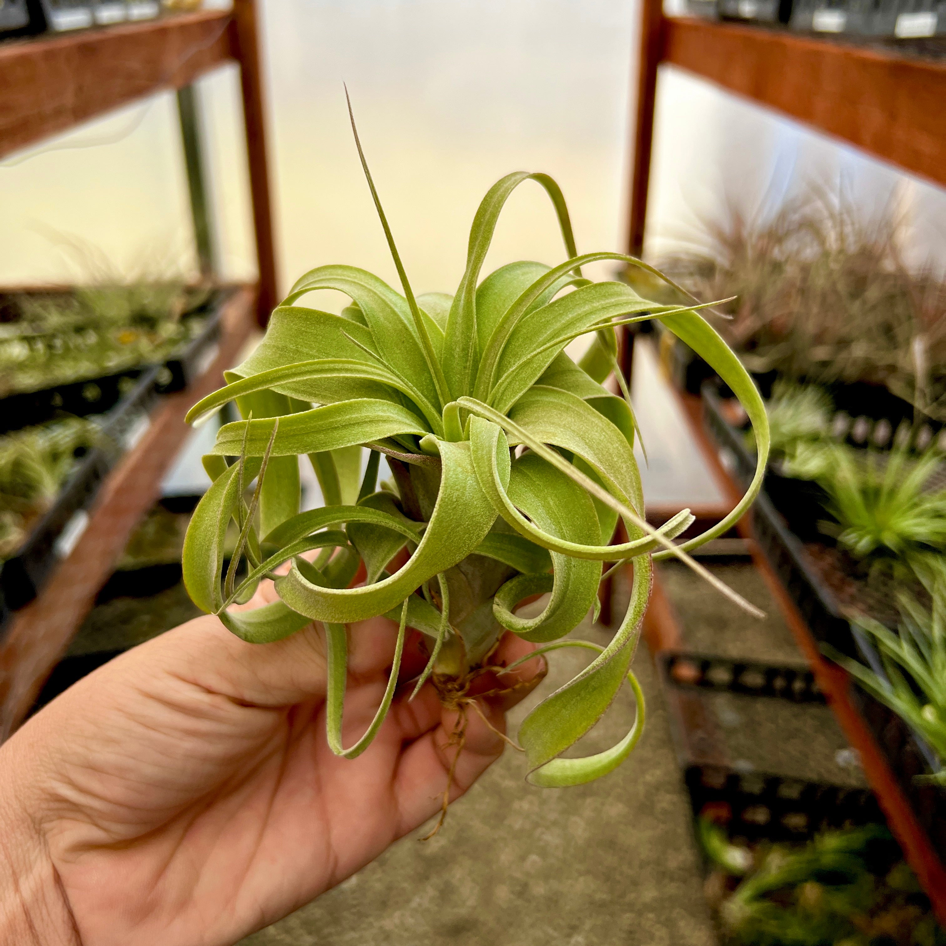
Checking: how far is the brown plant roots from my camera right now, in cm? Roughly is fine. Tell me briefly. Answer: 27 centimeters from the camera.
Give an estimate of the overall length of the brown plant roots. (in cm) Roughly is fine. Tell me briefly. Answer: Estimated 5 centimeters.
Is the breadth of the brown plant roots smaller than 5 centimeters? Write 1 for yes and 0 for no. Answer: 1
